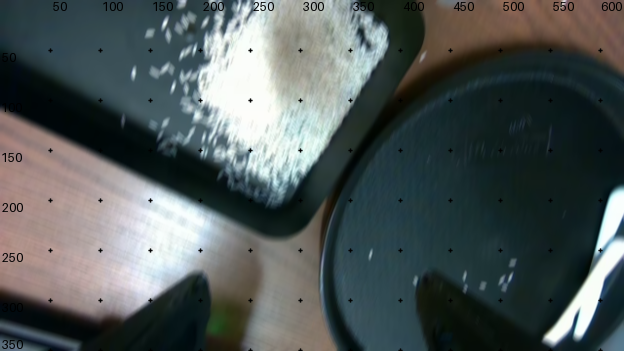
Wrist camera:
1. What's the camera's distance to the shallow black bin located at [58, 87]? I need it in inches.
8.4 inches
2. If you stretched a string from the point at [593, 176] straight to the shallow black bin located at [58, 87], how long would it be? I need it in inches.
18.2 inches
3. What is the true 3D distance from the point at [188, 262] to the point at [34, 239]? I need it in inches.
4.4 inches
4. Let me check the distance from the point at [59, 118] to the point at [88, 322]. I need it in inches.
6.8 inches
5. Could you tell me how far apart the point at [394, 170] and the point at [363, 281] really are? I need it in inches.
4.3 inches
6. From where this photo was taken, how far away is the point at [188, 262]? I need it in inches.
10.4 inches
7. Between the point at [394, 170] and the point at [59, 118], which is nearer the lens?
The point at [59, 118]
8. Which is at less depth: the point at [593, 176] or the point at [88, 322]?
The point at [88, 322]
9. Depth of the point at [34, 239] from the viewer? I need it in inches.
9.3 inches
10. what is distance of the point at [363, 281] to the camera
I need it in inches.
11.6 inches
